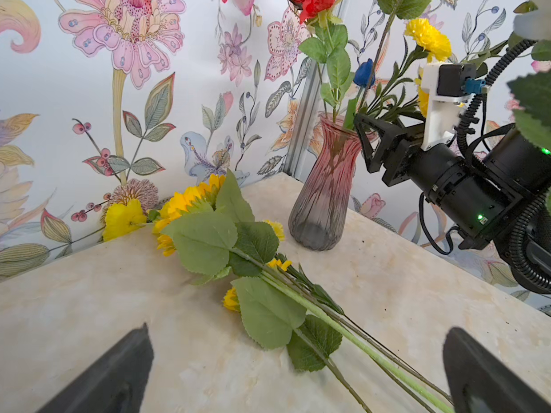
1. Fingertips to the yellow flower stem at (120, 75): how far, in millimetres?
The fingertips are 396 millimetres from the yellow flower stem at (120, 75).
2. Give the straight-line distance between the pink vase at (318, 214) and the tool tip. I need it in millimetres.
roughly 431 millimetres
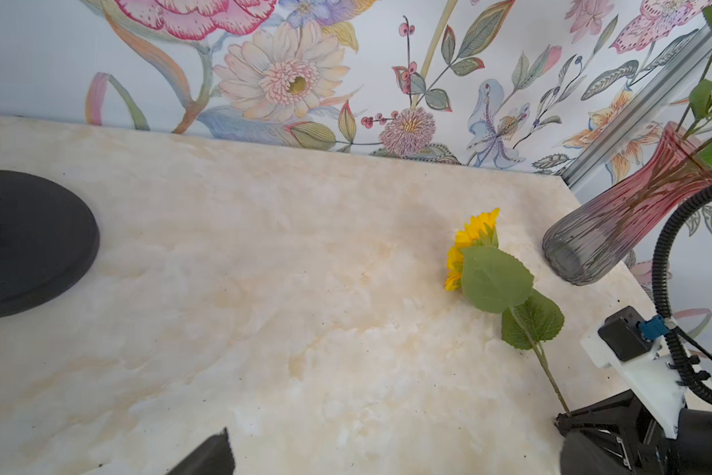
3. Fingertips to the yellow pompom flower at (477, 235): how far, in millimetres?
The fingertips are 339 millimetres from the yellow pompom flower at (477, 235).
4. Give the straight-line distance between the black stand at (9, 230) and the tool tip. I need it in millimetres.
roughly 307 millimetres
